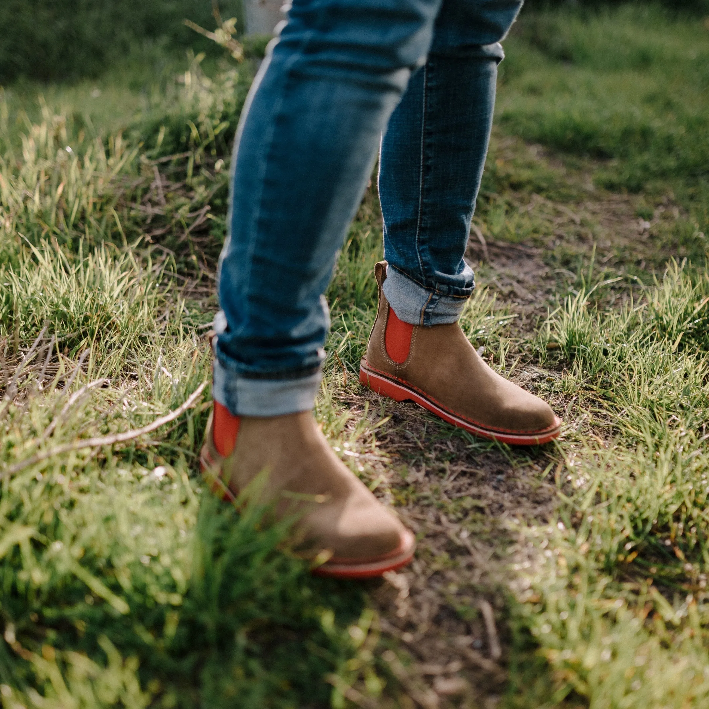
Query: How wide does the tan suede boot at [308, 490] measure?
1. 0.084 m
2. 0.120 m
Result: 1.
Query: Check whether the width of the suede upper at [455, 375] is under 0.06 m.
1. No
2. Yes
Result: 1.
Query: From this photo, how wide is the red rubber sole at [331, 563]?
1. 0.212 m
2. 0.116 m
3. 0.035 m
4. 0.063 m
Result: 2.
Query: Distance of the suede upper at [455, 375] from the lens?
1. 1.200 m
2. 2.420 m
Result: 1.
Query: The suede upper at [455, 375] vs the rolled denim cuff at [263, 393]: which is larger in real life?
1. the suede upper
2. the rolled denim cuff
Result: 1.
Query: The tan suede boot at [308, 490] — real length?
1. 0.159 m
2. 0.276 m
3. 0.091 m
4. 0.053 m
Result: 2.
